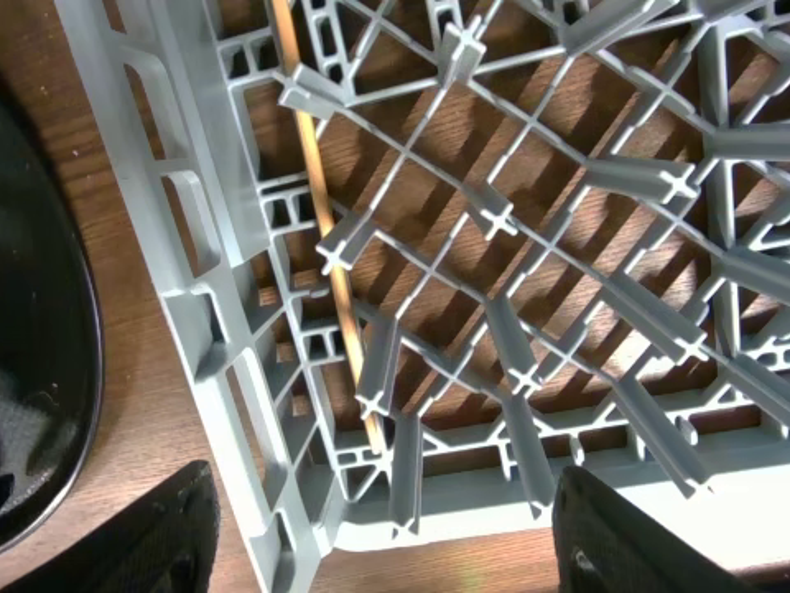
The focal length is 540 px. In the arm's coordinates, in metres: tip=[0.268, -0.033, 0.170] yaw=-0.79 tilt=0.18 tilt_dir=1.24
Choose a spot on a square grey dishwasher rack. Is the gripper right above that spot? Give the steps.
Square grey dishwasher rack: pixel (618, 163)
Going straight down, the gripper lands at: (408, 272)
Gap right in the picture ≈ 0.077 m
Gap up in the picture ≈ 0.055 m
Picture right, in the arm's axes = (cos(yaw), sin(yaw)) = (cos(-0.79), sin(-0.79)) = (0.704, -0.710)
Picture up, in the arm's axes = (-sin(yaw), cos(yaw)) = (0.710, 0.704)
Move = gap right · picture right + gap up · picture up = 0.077 · (0.704, -0.710) + 0.055 · (0.710, 0.704) = (0.093, -0.016) m
Goal = tip + move = (0.268, -0.033) + (0.093, -0.016) = (0.361, -0.049) m
Distance to move = √(0.093² + (-0.016)²) = 0.094 m
Lined up (within 0.02 m)? 0.094 ≥ 0.02, so no
